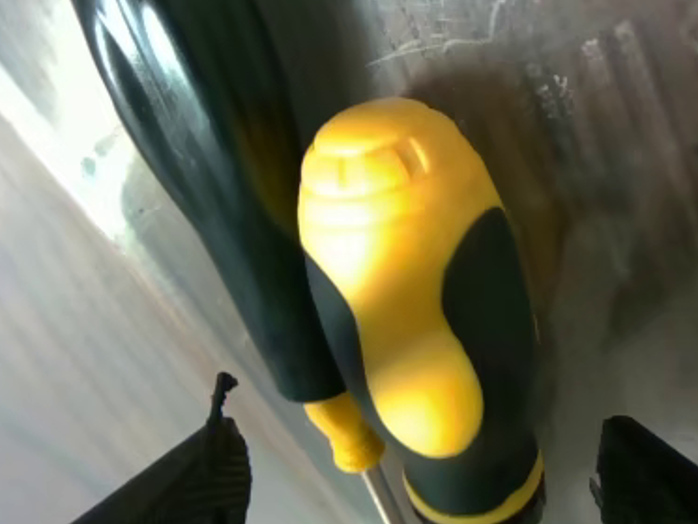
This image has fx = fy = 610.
How far do you reckon pixel x=528, y=472 is from pixel x=154, y=296 (mm)? Leave out the unit. 81
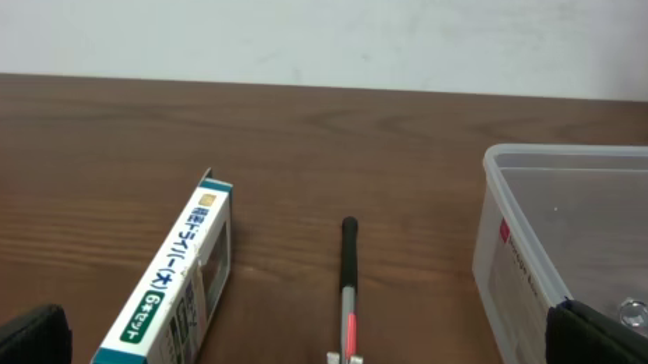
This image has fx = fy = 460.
How far do you reckon pixel x=147, y=39 is from pixel x=39, y=119 (mm)? Leave out the unit. 163
